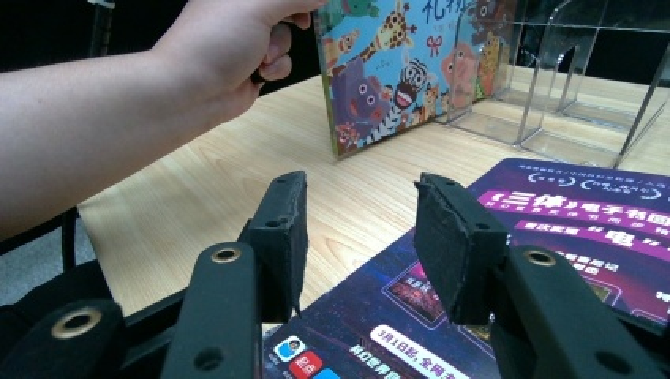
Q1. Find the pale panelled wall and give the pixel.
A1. not in frame

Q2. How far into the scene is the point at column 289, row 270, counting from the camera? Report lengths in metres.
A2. 0.078 meters

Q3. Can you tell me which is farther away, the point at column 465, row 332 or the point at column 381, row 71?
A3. the point at column 381, row 71

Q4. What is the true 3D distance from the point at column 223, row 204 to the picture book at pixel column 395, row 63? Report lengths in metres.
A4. 0.219 meters

